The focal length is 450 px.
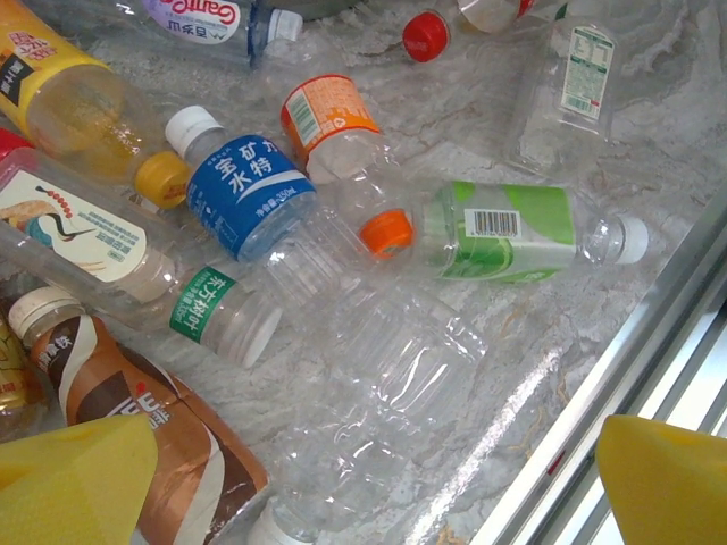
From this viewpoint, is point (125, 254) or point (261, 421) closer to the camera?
point (125, 254)

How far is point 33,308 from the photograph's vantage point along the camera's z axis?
23.2 centimetres

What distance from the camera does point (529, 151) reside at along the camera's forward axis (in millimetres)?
318

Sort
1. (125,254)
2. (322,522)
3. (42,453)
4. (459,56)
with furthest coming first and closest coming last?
(459,56)
(322,522)
(125,254)
(42,453)

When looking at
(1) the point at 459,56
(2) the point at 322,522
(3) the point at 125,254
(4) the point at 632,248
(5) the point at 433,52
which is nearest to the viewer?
(3) the point at 125,254

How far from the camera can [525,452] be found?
0.28 meters

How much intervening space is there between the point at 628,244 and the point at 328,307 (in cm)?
19.7

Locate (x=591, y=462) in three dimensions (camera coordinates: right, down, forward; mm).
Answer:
(146, 125, 290)

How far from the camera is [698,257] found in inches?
13.60

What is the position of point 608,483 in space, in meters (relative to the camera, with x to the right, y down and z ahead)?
(0.049, 0.043, 0.090)

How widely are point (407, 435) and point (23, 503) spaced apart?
23.6 centimetres

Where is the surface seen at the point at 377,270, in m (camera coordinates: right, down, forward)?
(0.005, -0.001, 0.276)

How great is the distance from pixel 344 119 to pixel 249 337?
0.14m

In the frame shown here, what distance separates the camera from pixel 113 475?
80 mm

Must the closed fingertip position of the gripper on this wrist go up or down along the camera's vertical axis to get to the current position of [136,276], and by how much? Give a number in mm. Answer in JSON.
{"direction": "up", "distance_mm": 33}

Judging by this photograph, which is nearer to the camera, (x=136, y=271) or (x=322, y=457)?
(x=136, y=271)

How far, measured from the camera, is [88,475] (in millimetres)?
73

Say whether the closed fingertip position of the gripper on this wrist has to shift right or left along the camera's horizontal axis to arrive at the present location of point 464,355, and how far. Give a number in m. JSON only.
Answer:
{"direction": "right", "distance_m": 0.061}

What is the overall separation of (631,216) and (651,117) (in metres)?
0.10

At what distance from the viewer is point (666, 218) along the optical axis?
1.140 ft

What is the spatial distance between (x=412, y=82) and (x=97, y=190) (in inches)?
9.23

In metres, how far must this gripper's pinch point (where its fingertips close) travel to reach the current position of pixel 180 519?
0.14

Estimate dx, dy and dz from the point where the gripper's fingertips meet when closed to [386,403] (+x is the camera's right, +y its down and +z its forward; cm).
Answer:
(1.0, 4.7, 18.6)

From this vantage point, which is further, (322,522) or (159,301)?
(322,522)

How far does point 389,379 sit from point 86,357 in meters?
0.17

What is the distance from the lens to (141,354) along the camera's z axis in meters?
0.24

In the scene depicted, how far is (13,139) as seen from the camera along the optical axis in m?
0.24
